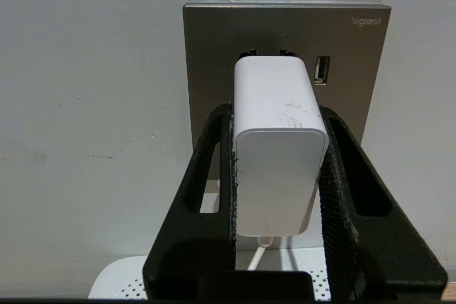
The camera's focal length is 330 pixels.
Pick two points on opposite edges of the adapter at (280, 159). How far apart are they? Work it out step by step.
Real span ≈ 7.8 cm
Edges: (279, 55), (282, 236)
Span in the image = √((282 − 279)² + (236 − 55)²) = 181 px
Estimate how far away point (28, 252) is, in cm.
21.1
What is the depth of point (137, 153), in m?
0.179
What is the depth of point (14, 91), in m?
0.158
